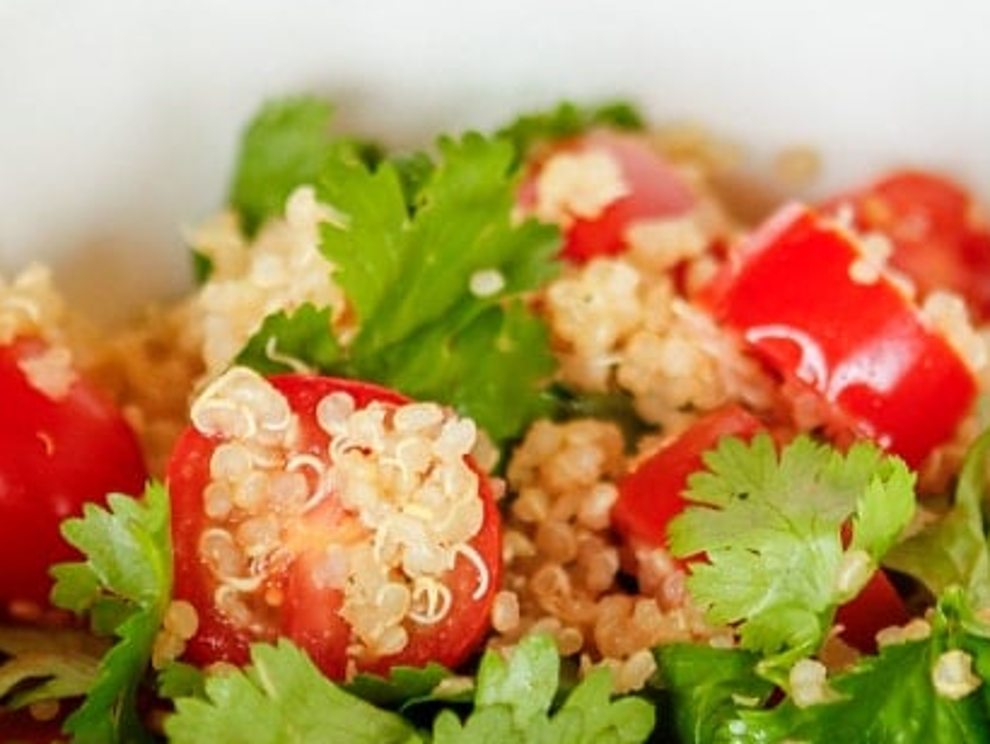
Operator: Could you estimate how far the halved cherry tomato at pixel column 332, row 525 is from the camera? Report lengths in millimeters.
Robot: 402 millimeters
Operator: Determine whether the cilantro sprig at pixel column 411, row 262 is positioned at a distance of less than 200 millimeters from the camera.
Robot: no
Operator: How far off is the cilantro sprig at pixel column 411, row 262 from the halved cherry tomato at pixel column 332, row 525? Report lengths in millimeters.
Robot: 35 millimeters
Operator: What distance is the surface at column 368, row 35 from the camera at? Report lengths in millimeters.
Robot: 466 millimeters
Operator: Estimate depth: the surface at column 114, row 131. Report lengths in millimeters.
Robot: 458 millimeters
Operator: Work out how far the surface at column 626, row 503 is from the camera's viewpoint. Report lengths in millimeters.
Robot: 417 millimeters
